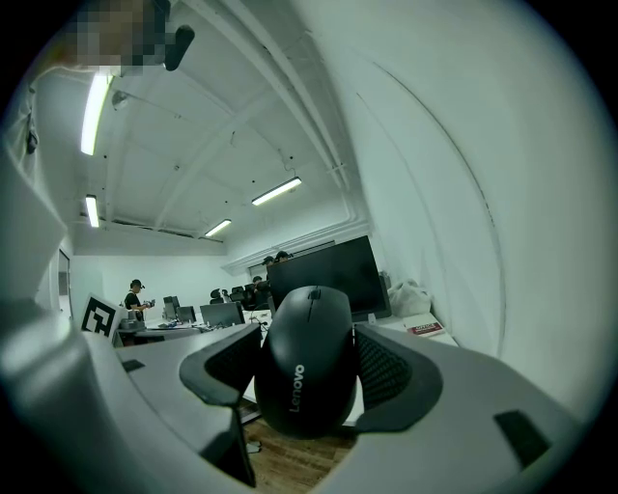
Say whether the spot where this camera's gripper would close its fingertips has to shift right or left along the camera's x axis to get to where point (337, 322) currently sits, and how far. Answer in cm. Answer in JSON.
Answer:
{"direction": "right", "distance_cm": 2.8}

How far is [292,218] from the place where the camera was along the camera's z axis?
3.743 metres

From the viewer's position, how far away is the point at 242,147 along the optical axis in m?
2.055

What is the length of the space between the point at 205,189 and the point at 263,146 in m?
1.694

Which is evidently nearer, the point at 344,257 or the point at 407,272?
the point at 344,257

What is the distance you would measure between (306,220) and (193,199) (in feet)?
9.343

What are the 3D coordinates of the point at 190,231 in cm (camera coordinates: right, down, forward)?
(-393.6, -69.1, 403.6)

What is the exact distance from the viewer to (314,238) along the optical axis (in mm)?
3559

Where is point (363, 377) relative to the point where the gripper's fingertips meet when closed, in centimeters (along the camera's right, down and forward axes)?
(4.5, 3.5, -2.7)

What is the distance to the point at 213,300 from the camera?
236.6cm

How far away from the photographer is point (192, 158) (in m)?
1.874

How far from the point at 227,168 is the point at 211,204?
1305 mm

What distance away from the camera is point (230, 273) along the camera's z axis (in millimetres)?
5031

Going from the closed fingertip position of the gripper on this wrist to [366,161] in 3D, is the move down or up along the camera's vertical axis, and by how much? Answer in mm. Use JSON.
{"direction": "up", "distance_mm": 1049}

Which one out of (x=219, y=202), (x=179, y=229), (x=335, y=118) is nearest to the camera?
(x=335, y=118)

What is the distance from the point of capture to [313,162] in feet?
9.058

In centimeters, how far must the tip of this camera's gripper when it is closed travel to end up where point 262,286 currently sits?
257.5

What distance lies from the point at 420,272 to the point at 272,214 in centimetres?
386.0

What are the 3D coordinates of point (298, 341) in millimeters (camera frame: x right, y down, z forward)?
(-7, 60, 89)

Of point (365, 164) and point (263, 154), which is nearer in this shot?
point (365, 164)

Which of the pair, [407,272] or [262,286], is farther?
[262,286]

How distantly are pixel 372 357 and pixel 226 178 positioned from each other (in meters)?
3.532

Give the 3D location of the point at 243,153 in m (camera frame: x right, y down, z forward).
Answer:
(-1.181, -1.764, 2.207)

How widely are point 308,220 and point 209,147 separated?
8.417 feet

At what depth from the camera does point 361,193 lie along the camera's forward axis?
3.172 metres

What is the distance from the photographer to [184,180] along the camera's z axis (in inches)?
88.47

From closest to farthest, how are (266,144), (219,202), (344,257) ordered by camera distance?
1. (344,257)
2. (266,144)
3. (219,202)
